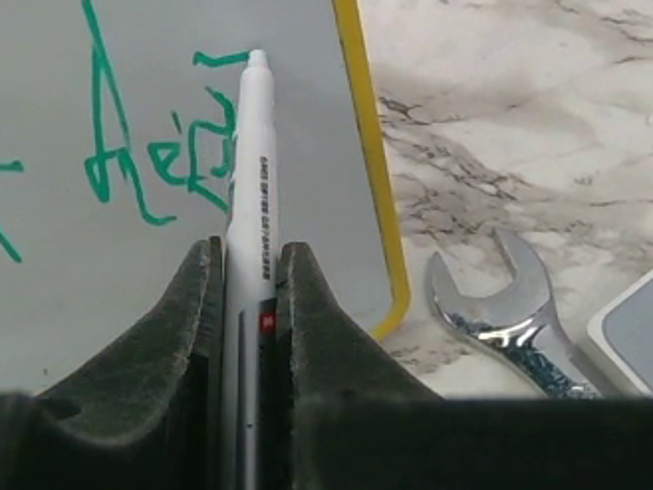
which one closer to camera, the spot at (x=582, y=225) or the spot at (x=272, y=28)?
The spot at (x=272, y=28).
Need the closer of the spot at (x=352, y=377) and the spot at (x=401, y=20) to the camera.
The spot at (x=352, y=377).
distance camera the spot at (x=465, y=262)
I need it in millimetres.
300 mm.
